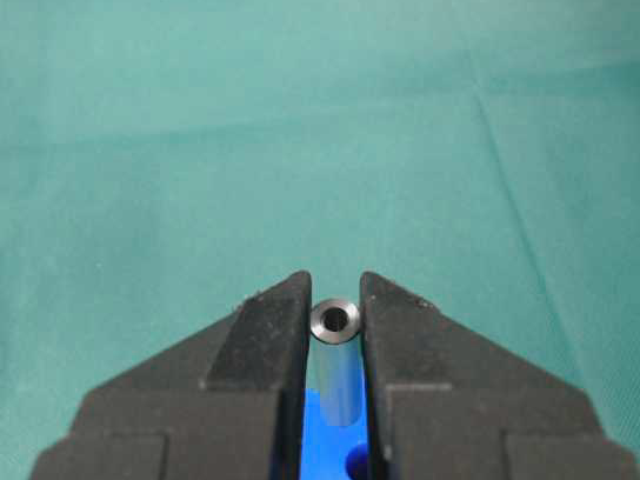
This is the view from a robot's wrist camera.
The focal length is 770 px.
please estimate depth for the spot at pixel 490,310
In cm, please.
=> 30.2 cm
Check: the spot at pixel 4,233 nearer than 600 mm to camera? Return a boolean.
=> True
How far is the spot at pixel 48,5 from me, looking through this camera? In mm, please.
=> 427 mm
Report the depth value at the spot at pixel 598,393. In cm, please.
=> 27.9 cm
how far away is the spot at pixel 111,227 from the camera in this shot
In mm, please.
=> 336 mm
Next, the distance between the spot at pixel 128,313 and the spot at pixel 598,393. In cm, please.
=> 18.5 cm
